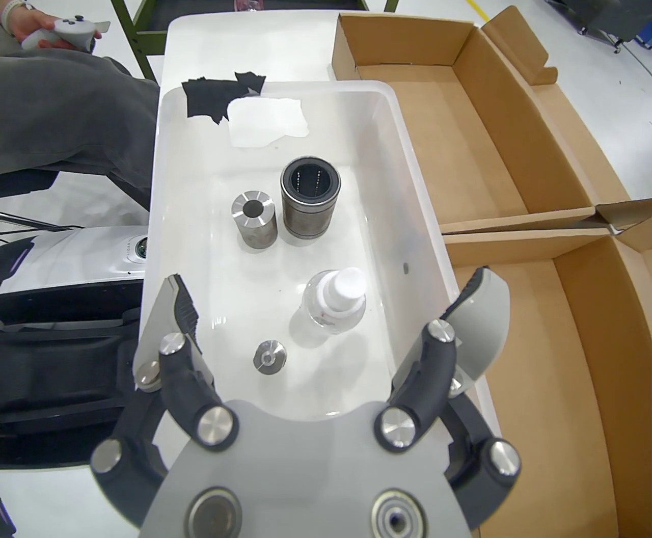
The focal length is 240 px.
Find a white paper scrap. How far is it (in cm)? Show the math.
Pixel: (268, 123)
Edges: (229, 125), (304, 116)
Size in pixels = √((304 - 229)² + (125 - 116)²) = 76 px
Actual size ≈ 7.1 cm
Depth = focal length × actual size / size in pixels = 240 × 7.1 / 76 = 22.4 cm
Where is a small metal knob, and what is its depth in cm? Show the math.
Pixel: (270, 355)
Edges: (255, 351), (284, 363)
Size in pixels = √((284 - 255)² + (363 - 351)²) = 31 px
Actual size ≈ 2.4 cm
Depth = focal length × actual size / size in pixels = 240 × 2.4 / 31 = 18.6 cm
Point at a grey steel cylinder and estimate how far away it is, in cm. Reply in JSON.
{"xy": [254, 217], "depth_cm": 21.3}
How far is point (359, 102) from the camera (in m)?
0.222
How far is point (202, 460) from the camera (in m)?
0.051
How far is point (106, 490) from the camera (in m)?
0.055
